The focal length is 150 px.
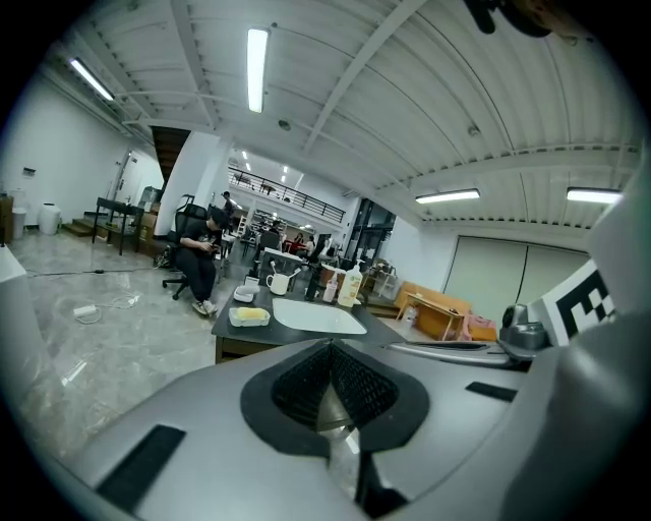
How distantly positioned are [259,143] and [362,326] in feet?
11.117

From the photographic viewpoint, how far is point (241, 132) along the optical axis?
2158 millimetres

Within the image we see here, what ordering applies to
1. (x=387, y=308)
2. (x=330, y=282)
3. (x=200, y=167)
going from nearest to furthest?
1. (x=330, y=282)
2. (x=200, y=167)
3. (x=387, y=308)

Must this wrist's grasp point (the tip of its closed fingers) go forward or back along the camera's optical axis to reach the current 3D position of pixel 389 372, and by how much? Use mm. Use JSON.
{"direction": "back", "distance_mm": 51}

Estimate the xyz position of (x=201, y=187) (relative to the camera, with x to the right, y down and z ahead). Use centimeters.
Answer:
(-228.1, -137.1, 213.0)

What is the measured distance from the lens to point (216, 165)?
2.139m

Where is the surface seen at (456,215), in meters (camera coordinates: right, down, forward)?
(3.101, -1.193, 3.038)

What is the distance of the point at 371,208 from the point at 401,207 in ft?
5.880

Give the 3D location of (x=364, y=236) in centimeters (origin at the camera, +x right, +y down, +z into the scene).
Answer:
(135.8, -104.7, 573.8)

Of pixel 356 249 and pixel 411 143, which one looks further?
pixel 356 249

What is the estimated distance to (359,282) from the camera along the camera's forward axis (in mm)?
954

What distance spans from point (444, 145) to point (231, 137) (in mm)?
3534

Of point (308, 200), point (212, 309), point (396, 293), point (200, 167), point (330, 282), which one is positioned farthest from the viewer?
point (308, 200)

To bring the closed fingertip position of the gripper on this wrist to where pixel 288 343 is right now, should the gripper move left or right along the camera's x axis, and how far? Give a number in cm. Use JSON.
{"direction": "left", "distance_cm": 12.9}

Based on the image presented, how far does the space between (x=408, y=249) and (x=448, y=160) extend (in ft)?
10.100

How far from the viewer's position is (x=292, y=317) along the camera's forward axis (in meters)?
0.595

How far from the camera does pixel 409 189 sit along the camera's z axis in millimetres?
2601

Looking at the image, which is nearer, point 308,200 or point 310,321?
point 310,321

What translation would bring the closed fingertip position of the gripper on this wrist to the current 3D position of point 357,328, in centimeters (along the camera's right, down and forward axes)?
(12.5, 24.8, 57.4)

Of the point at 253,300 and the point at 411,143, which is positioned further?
the point at 411,143

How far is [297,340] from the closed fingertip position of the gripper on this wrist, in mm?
406

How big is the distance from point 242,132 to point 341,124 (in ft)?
6.274

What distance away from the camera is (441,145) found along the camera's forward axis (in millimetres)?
1464

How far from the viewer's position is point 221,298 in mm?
1873

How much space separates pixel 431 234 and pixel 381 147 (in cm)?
296.6

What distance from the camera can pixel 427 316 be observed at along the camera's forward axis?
3234 mm

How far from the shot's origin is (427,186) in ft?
8.020
